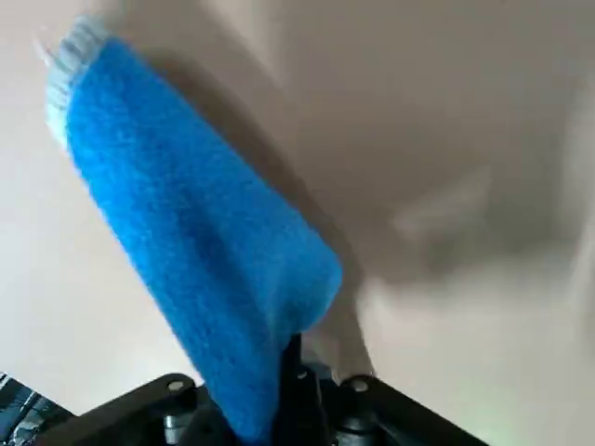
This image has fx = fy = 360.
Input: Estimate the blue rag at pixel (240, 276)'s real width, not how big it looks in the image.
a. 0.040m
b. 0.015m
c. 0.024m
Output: a. 0.040m
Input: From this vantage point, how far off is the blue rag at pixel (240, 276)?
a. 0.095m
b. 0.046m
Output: a. 0.095m
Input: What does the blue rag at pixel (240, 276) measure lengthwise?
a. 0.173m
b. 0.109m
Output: b. 0.109m
